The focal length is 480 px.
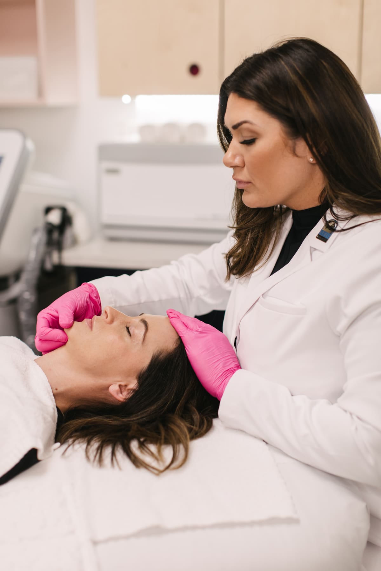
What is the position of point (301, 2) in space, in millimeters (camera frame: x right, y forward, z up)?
(435, 1893, 1112)

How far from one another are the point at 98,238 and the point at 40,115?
0.78 metres

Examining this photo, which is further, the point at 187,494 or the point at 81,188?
the point at 81,188

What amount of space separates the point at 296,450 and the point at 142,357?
0.42m

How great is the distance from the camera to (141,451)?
98 centimetres

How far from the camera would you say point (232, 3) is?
76.7 inches

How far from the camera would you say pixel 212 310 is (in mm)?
1583

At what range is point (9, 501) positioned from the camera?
0.86m

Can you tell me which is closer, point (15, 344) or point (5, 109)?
point (15, 344)

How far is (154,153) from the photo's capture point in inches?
84.4

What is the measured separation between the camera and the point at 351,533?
0.86m

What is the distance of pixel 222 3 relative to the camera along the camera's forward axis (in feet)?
6.44

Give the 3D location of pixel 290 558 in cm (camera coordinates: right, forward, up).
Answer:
(17, 82, -47)

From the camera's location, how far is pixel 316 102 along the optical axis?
957mm

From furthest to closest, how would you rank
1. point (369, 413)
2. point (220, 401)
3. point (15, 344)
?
point (15, 344) → point (220, 401) → point (369, 413)

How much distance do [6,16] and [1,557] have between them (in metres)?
2.58

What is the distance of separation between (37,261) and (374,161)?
4.63 feet

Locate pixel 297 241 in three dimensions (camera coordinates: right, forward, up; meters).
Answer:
(0.26, 1.18, 0.11)

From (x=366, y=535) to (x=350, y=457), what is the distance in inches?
6.6

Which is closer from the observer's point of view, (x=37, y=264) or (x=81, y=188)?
(x=37, y=264)

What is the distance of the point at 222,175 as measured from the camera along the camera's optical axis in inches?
82.0

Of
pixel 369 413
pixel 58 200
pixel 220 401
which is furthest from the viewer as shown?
pixel 58 200

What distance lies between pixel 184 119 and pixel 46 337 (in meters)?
1.63
